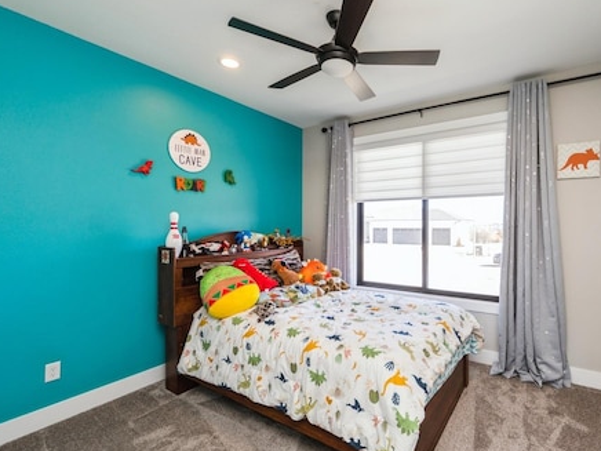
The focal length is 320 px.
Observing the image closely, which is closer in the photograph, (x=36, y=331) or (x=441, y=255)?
(x=36, y=331)

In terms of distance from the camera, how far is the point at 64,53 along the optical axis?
2451 mm

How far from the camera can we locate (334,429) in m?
1.69

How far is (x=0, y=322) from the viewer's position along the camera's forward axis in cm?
230

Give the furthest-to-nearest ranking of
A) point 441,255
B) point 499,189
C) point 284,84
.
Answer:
point 441,255 → point 499,189 → point 284,84

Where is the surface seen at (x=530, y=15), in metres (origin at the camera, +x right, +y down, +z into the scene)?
(1.44, -1.31, 1.71)

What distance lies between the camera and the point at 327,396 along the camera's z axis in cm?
175

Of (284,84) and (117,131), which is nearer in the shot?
(284,84)

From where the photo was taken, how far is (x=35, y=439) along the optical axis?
234 centimetres

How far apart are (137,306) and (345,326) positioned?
1753 mm

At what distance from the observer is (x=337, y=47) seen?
173cm

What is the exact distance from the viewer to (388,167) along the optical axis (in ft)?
11.4

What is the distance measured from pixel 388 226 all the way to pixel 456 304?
114cm

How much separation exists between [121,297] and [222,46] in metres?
2.05

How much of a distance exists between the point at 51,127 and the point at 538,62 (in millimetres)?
3571

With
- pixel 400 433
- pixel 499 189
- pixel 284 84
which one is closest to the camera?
pixel 400 433

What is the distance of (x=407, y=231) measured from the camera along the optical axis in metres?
3.48

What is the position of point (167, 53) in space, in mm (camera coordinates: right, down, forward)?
(-974, -1332, 2615)

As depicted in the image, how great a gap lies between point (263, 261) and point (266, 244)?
0.87 feet

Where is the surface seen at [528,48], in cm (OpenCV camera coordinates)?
(169, -131, 204)

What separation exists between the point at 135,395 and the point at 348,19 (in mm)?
3002

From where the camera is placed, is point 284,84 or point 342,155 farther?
point 342,155

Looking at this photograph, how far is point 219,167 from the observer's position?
3347 mm
